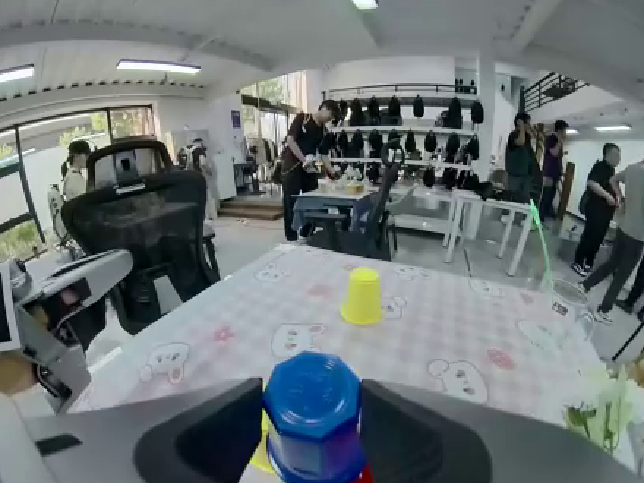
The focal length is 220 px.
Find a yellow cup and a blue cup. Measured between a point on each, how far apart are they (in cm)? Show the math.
Yellow cup: pixel (362, 302), depth ≈ 34.6 cm
Blue cup: pixel (316, 438), depth ≈ 8.1 cm
Gap across the image ≈ 8.3 cm
Depth gap = 34.6 − 8.1 = 26.5 cm
Total distance = √(gap across the image² + depth gap²) = √(8.3² + 26.5²) = 27.8 cm
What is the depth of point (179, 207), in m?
0.737
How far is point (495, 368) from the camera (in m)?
0.249
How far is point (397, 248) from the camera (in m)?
2.643
